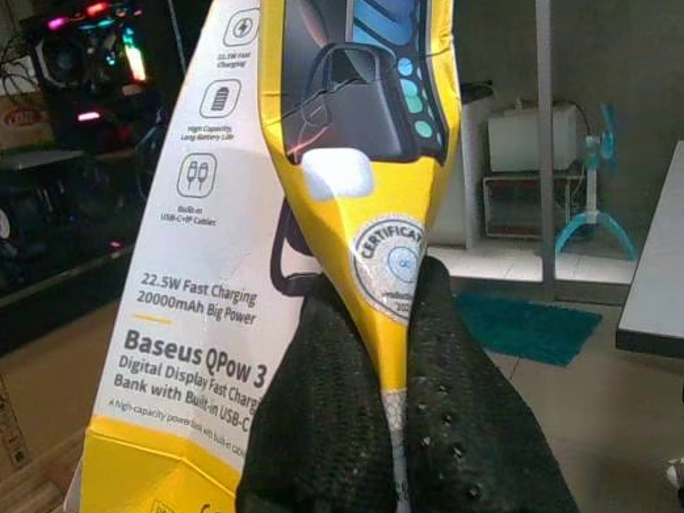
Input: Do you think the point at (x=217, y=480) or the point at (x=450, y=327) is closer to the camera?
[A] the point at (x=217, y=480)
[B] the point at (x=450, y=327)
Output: [B]
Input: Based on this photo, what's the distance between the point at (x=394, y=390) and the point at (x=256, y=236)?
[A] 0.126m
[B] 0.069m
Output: [B]
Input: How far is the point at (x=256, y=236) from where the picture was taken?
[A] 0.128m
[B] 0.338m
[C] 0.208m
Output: [A]
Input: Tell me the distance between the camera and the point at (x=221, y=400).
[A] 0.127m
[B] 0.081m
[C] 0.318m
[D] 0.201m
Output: [A]
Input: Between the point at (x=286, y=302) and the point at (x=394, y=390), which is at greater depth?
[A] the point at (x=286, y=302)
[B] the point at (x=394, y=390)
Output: [A]
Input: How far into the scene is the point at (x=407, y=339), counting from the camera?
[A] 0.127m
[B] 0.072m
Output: [B]
